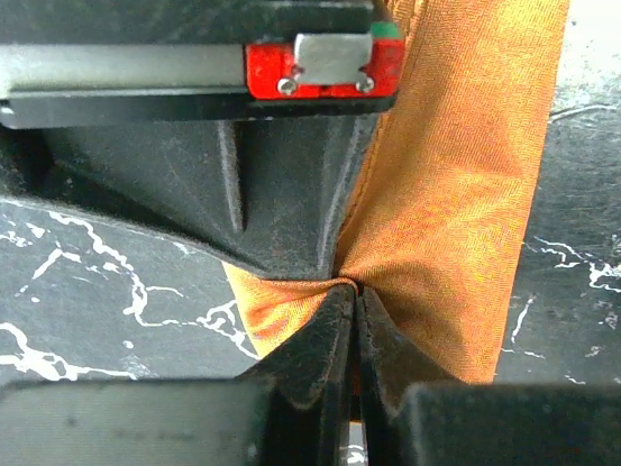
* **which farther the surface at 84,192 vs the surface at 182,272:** The surface at 182,272.
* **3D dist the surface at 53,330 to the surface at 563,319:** 18.4 centimetres.
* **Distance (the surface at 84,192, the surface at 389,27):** 6.6 centimetres.
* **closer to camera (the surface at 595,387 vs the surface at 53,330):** The surface at 595,387.
